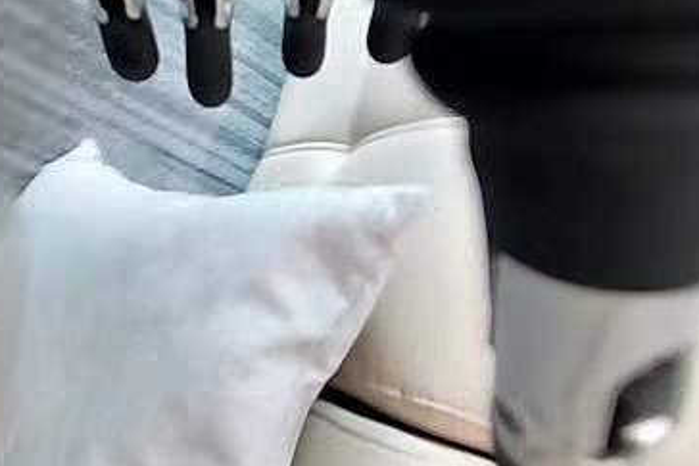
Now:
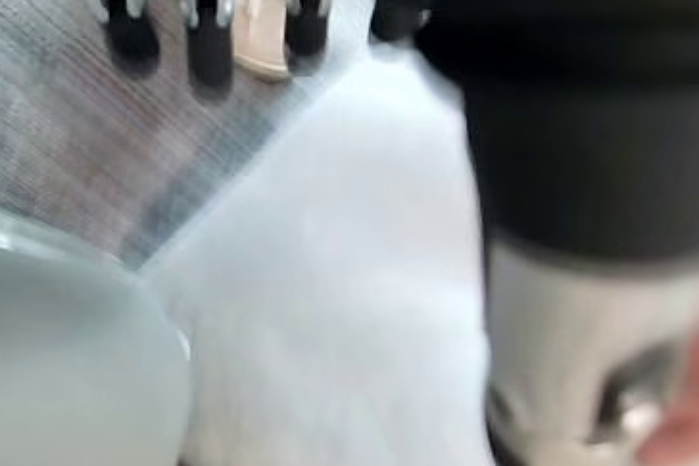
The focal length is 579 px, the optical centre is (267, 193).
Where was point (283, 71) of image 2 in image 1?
out of view
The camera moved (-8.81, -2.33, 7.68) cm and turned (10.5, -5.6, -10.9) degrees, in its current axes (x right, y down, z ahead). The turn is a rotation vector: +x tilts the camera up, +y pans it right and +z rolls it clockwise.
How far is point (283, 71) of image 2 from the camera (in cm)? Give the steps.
Same point in image 1: out of view, so can't triangulate
Estimated depth ~ 54.9 cm
